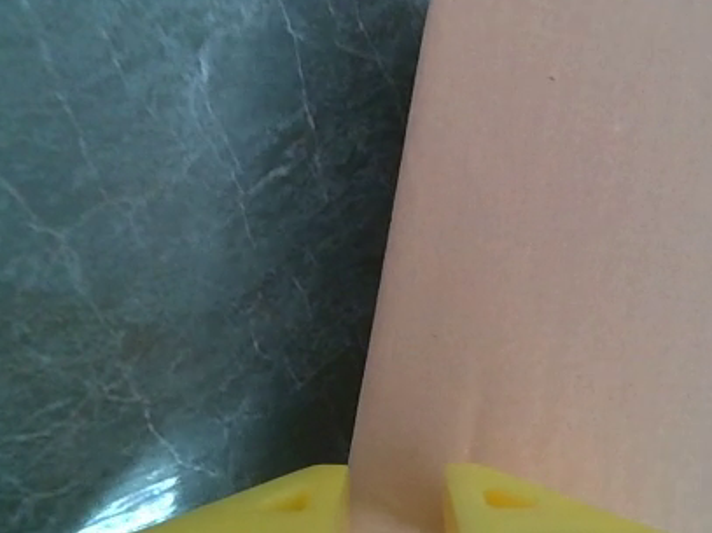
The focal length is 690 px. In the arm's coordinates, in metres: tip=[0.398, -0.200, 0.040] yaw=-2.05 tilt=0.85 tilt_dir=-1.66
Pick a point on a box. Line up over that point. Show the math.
Box: pixel (665, 304)
Spot straight below the gripper: (392, 495)
Gap right in the picture ≈ 0.029 m
Gap up in the picture ≈ 0.025 m
Picture right, in the arm's axes = (cos(yaw), sin(yaw)) = (cos(-2.05), sin(-2.05)) = (-0.461, -0.887)
Picture up, in the arm's axes = (-sin(yaw), cos(yaw)) = (0.887, -0.461)
Move = gap right × picture right + gap up × picture up = 0.029 × (-0.461, -0.887) + 0.025 × (0.887, -0.461) = (0.009, -0.037) m
Goal = tip + move = (0.398, -0.200) + (0.009, -0.037) = (0.407, -0.237) m
Distance to move = √(0.009² + (-0.037)²) = 0.038 m
Lined up already (within 0.02 m)? 0.038 ≥ 0.02, so no
